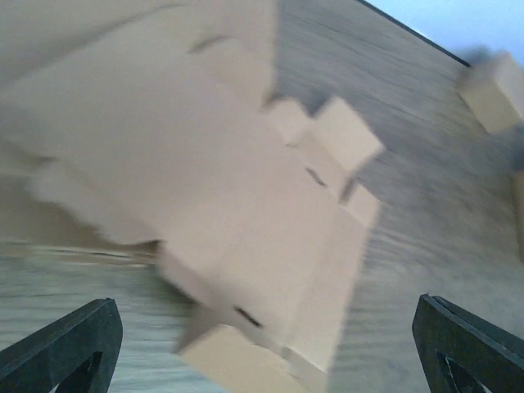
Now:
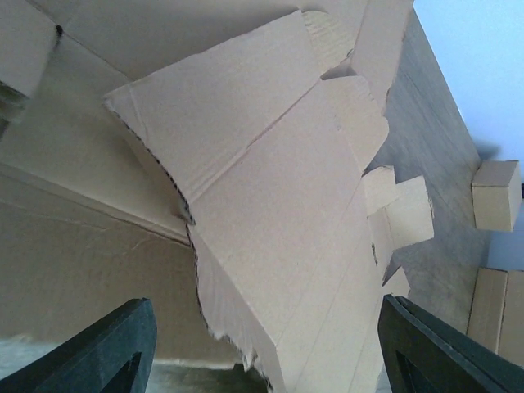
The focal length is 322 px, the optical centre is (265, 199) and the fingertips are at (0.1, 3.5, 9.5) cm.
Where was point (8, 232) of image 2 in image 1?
out of view
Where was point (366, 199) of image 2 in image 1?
[278, 131]
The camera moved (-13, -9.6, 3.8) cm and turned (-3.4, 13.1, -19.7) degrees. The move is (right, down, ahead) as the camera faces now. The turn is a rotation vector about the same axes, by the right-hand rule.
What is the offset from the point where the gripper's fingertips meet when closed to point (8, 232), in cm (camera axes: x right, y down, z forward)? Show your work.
In image 1: out of view, so can't triangulate
Depth ≈ 10.6 cm
Right of the camera = (x − centre x) × depth / focal length = (8 − 265) × 10.6 / 322 = -8.5 cm
Down from the camera = (y − centre y) × depth / focal length = (232 − 199) × 10.6 / 322 = 1.1 cm
From the fingertips = (right, down, depth) − fingertips = (-8.5, 1.1, 10.6) − (0.1, 3.5, 9.5) = (-8.6, -2.4, 1.1) cm
Is that point where the fingertips would close? no
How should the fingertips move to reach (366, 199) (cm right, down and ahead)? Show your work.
In image 1: (278, 131)
Lens distortion: small
Without the rotation = (278, 131) rotated by (3.4, -13.1, 19.7) degrees = (231, 106)
Disparity in x = 231 − 366 = -135 px
Pixels from centre = 231 − 265 = -34 px
Depth = (focal length × move right − pixels from centre × move ahead) / disparity = (322 × (-13) − (-34) × 3.8) / (-135) = (-4186 − (-129.2)) / (-135) = -4056.8 / (-135) = 30.1 cm
Right of the camera = (x − centre x) × depth / focal length = (366 − 265) × 30.1 / 322 = 9.4 cm
Down from the camera = (y − centre y) × depth / focal length = (199 − 199) × 30.1 / 322 = 0.0 cm
From the fingertips = (right, down, depth) − fingertips = (9.4, 0.0, 30.1) − (0.1, 3.5, 9.5) = (9.3, -3.5, 20.6) cm
Is that point where the fingertips would close? no
